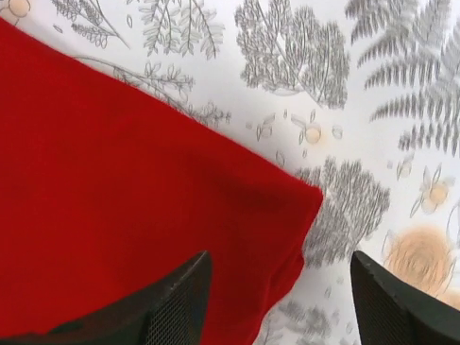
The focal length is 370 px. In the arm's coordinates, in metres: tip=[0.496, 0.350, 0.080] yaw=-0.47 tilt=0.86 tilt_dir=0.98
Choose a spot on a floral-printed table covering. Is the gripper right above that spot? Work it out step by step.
Floral-printed table covering: at (422, 98)
Spot straight below the gripper: (270, 246)
Gap right in the picture ~ 0.088 m
Gap up in the picture ~ 0.082 m
Picture right, in the arm's axes = (cos(yaw), sin(yaw)) = (cos(-0.47), sin(-0.47)) = (0.892, -0.453)
Picture up, in the arm's axes = (-sin(yaw), cos(yaw)) = (0.453, 0.892)
Move = gap right * picture right + gap up * picture up = 0.088 * (0.892, -0.453) + 0.082 * (0.453, 0.892) = (0.116, 0.033) m
New position = tip + move = (0.496, 0.350) + (0.116, 0.033) = (0.612, 0.383) m
Length of the move = sqrt(0.116**2 + 0.033**2) = 0.121 m
Lined up (within 0.02 m)? 0.121 >= 0.02, so no
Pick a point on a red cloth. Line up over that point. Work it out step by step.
Red cloth: at (106, 187)
Spot straight below the gripper: (270, 246)
Gap right in the picture ~ -0.083 m
Gap up in the picture ~ 0.031 m
Picture right, in the arm's axes = (cos(yaw), sin(yaw)) = (cos(-0.47), sin(-0.47)) = (0.892, -0.453)
Picture up, in the arm's axes = (-sin(yaw), cos(yaw)) = (0.453, 0.892)
Move = gap right * picture right + gap up * picture up = -0.083 * (0.892, -0.453) + 0.031 * (0.453, 0.892) = (-0.060, 0.065) m
New position = tip + move = (0.496, 0.350) + (-0.060, 0.065) = (0.436, 0.415) m
Length of the move = sqrt((-0.060)**2 + 0.065**2) = 0.088 m
Lined up already (within 0.02 m)? 0.088 >= 0.02, so no
